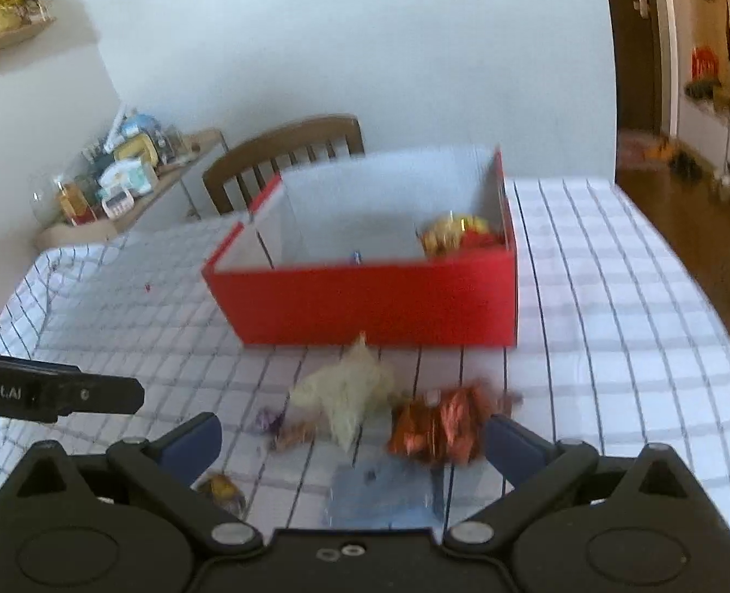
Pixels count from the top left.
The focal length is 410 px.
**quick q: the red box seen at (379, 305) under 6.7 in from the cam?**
no

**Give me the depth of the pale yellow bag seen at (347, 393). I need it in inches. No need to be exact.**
12 in

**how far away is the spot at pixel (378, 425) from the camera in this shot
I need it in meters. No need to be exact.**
0.32 m

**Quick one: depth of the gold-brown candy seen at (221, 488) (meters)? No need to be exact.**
0.27 m

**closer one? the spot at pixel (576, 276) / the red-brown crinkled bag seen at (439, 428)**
the red-brown crinkled bag seen at (439, 428)

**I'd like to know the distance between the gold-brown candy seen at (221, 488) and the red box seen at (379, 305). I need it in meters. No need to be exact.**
0.19 m

